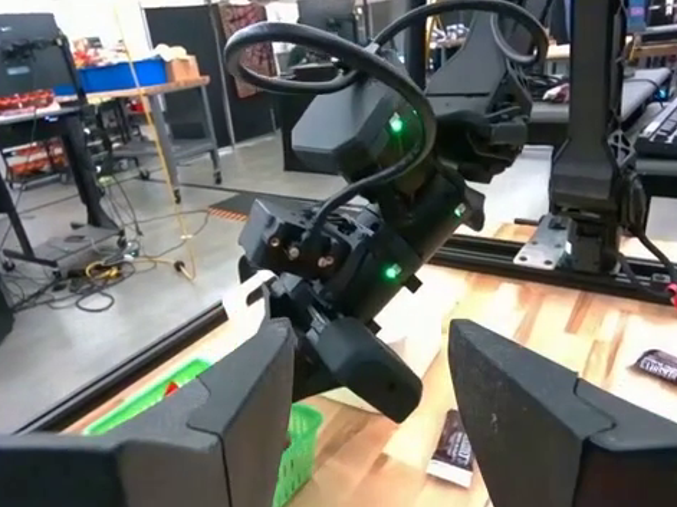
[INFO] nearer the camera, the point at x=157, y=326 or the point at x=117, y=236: the point at x=157, y=326
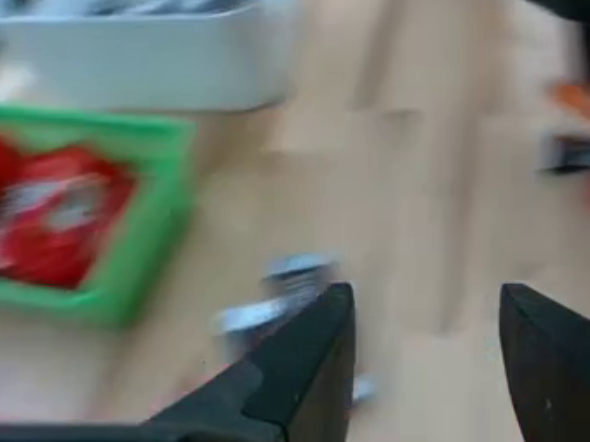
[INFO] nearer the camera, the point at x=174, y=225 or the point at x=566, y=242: the point at x=566, y=242
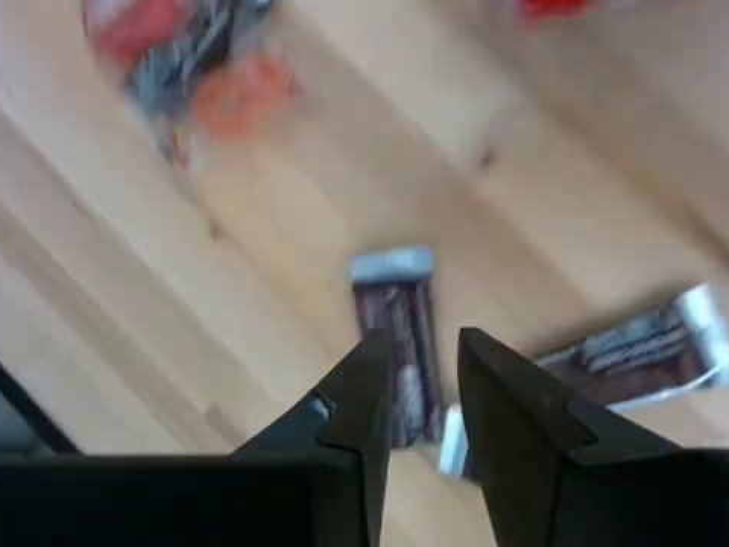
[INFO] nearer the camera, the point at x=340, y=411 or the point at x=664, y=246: the point at x=340, y=411
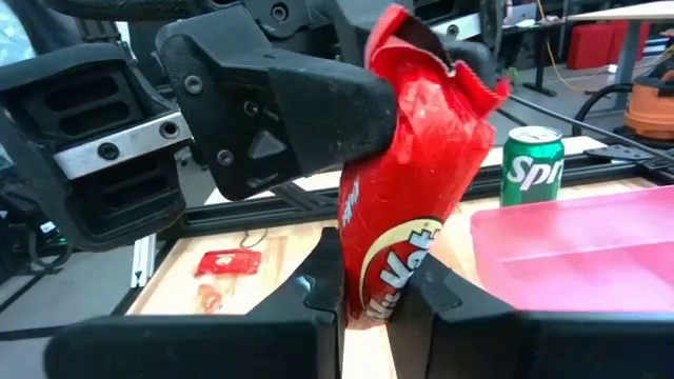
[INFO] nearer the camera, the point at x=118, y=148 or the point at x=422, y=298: the point at x=422, y=298
